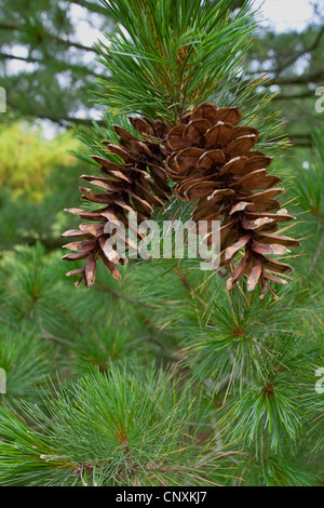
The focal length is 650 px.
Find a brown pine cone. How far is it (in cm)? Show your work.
Position in the image: (231, 191)
Endpoints: (194, 111), (274, 295)
Apparent size = √((274 - 194)² + (295 - 111)²) = 201 px
Physical size ≈ 14.0 cm
Distance = focal length × physical size / apparent size = 650 × 14.0 / 201 = 45.3 cm
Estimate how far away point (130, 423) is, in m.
0.51
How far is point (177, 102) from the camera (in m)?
0.50
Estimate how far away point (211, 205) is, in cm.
46.1
